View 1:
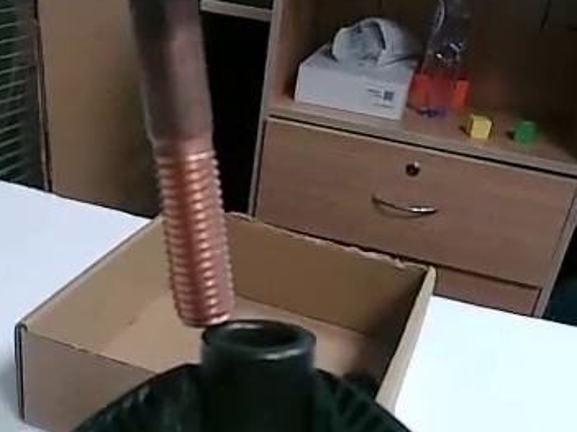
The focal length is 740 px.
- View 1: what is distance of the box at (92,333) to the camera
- Roughly 14.1 inches from the viewpoint.
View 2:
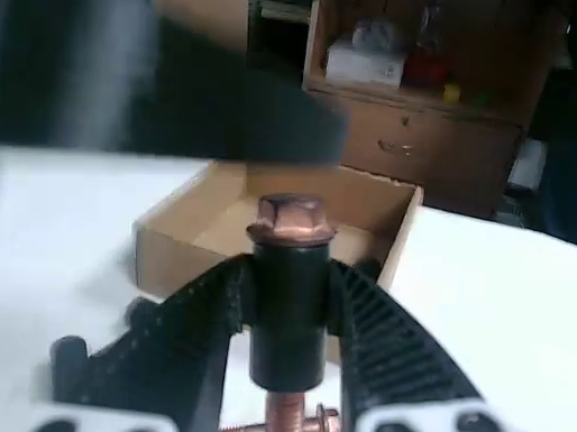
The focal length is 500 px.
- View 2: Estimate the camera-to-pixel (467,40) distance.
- It's roughly 50.8 inches from the lens.
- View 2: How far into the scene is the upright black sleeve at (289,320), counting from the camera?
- The depth is 5.0 inches.
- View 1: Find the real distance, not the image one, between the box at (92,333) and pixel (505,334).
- My estimate is 9.6 inches.
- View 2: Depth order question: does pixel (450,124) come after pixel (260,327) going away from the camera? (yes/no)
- yes
